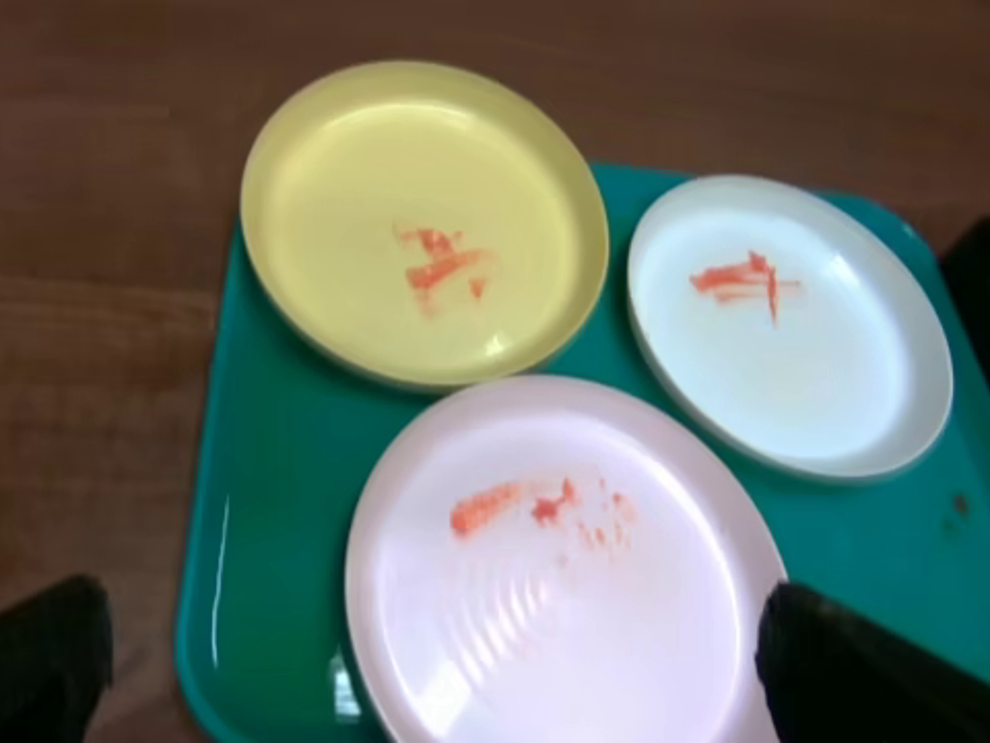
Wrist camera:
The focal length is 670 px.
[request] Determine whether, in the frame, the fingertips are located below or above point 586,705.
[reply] above
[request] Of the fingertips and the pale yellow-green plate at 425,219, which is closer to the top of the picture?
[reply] the pale yellow-green plate at 425,219
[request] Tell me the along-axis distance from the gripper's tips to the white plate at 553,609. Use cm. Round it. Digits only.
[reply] 14
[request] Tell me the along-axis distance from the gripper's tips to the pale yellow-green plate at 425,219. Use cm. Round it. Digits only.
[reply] 28
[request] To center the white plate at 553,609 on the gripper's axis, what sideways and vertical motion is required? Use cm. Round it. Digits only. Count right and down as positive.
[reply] (5, 14)
